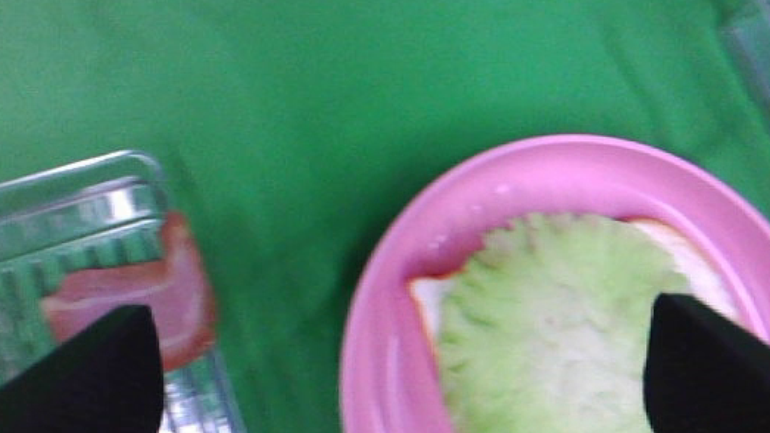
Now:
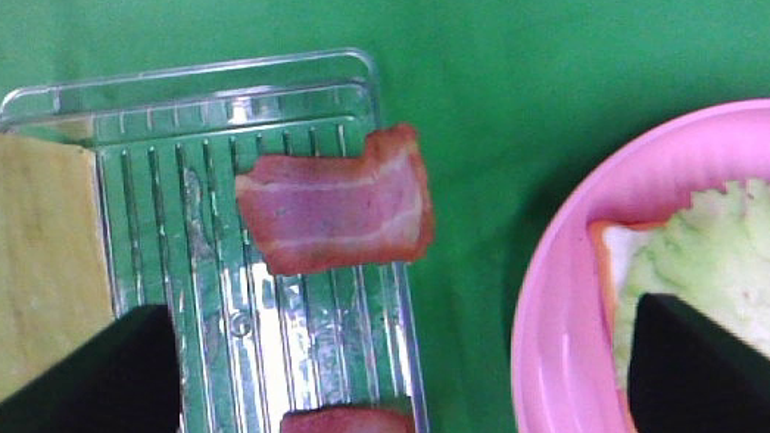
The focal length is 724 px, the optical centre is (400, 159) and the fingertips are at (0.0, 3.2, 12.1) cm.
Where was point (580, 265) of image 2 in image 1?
[403, 323]
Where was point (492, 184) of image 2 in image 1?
[307, 260]
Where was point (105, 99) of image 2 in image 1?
out of view
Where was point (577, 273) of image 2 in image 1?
[402, 331]
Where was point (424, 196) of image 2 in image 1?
[205, 281]
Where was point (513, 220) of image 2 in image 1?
[331, 291]
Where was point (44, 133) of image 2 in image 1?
out of view
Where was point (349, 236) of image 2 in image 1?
[168, 338]
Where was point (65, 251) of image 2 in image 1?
out of view
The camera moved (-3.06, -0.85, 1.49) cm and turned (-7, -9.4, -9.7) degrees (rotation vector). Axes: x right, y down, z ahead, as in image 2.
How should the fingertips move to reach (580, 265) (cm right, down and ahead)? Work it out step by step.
Same point in image 1: (403, 323)
Lens distortion: small
Corrected for the turn = (403, 323) rotated by (7, 9.4, 9.7) degrees = (501, 242)
Parallax in x = 501 - 580 = -79 px
Pixels from centre = 501 - 400 = 101 px
Depth = (focal length × move right - pixels from centre × move ahead) / parallax = (724 × (-3.06) - 101 × 1.49) / (-79) = (-2215.44 - 150.49) / (-79) = -2365.93 / (-79) = 29.9 cm
Right of the camera = (x - centre x) × depth / focal length = (580 - 400) × 29.9 / 724 = 7.4 cm
Down from the camera = (y - centre y) × depth / focal length = (265 - 159) × 29.9 / 724 = 4.4 cm
Offset = (right, down, depth) - fingertips = (7.4, 4.4, 29.9) - (0.0, 3.2, 12.1) = (7.4, 1.2, 17.8) cm
Would the fingertips close on that exact spot? no
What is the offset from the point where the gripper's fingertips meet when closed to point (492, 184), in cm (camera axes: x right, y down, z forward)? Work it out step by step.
Same point in image 1: (307, 260)
Lens distortion: small
Corrected for the turn = (307, 260) rotated by (7, 9.4, 9.7) degrees = (418, 164)
Parallax in x = 418 - 492 = -74 px
Pixels from centre = 418 - 400 = 18 px
Depth = (focal length × move right - pixels from centre × move ahead) / parallax = (724 × (-3.06) - 18 × 1.49) / (-74) = (-2215.44 - 26.82) / (-74) = -2242.26 / (-74) = 30.3 cm
Right of the camera = (x - centre x) × depth / focal length = (492 - 400) × 30.3 / 724 = 3.9 cm
Down from the camera = (y - centre y) × depth / focal length = (184 - 159) × 30.3 / 724 = 1.0 cm
Offset = (right, down, depth) - fingertips = (3.9, 1.0, 30.3) - (0.0, 3.2, 12.1) = (3.9, -2.2, 18.2) cm
Would the fingertips close on that exact spot? no
